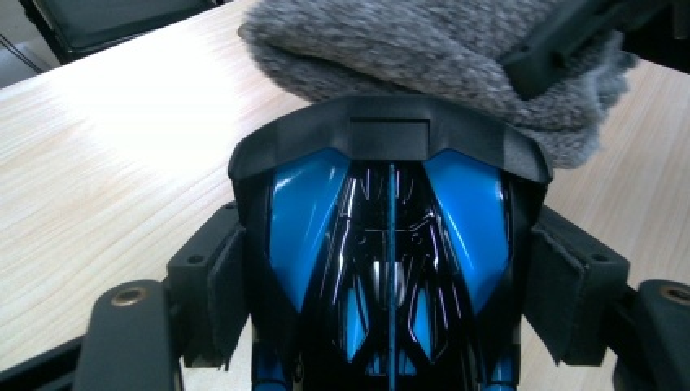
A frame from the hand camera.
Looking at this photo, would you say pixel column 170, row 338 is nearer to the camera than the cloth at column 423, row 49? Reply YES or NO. YES
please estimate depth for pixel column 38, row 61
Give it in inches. 45.1
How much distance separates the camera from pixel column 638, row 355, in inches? 2.1
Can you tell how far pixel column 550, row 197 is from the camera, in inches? 10.3
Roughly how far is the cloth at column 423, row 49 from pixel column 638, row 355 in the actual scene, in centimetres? 10.5
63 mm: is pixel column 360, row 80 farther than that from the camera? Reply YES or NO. YES
